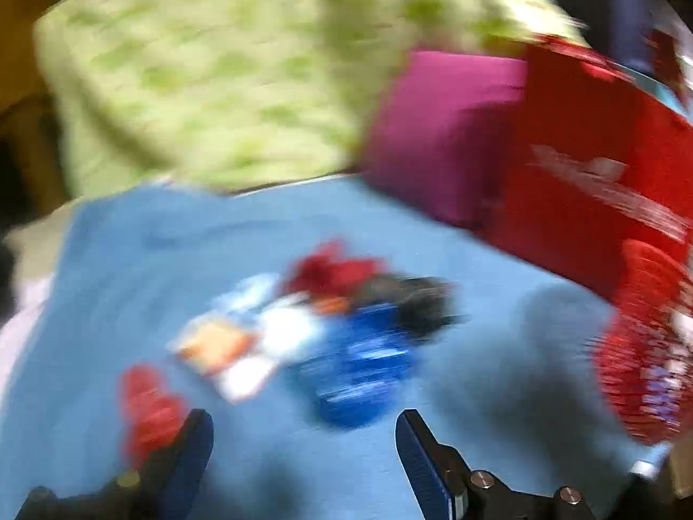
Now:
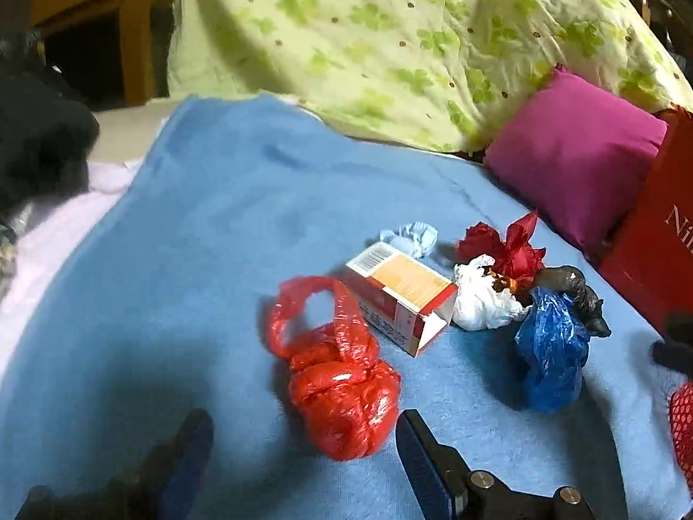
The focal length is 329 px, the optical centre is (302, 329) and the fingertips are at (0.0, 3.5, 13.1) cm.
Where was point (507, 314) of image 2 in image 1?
[334, 337]
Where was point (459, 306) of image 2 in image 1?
[271, 348]
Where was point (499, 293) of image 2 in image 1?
[324, 319]
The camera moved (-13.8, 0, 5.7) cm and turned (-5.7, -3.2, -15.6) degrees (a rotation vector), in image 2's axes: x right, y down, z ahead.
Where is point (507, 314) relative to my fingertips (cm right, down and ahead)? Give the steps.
In image 1: (334, 337)
Lens distortion: too large to triangulate
Estimated depth ≈ 24.0 cm
Right of the camera ≈ 17.4 cm
Down from the camera ≈ -1.3 cm
From the fingertips = (right, down, depth) − fingertips = (17.4, -1.3, 24.0) − (0.0, 3.5, 13.1) = (17.4, -4.8, 10.9) cm
Would the fingertips close on that exact spot? no
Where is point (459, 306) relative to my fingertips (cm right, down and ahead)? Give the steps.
In image 1: (271, 348)
Lens distortion: too large to triangulate
Estimated depth ≈ 24.2 cm
Right of the camera ≈ 12.6 cm
Down from the camera ≈ -1.9 cm
From the fingertips = (right, down, depth) − fingertips = (12.6, -1.9, 24.2) − (0.0, 3.5, 13.1) = (12.6, -5.4, 11.1) cm
Would the fingertips close on that exact spot? no
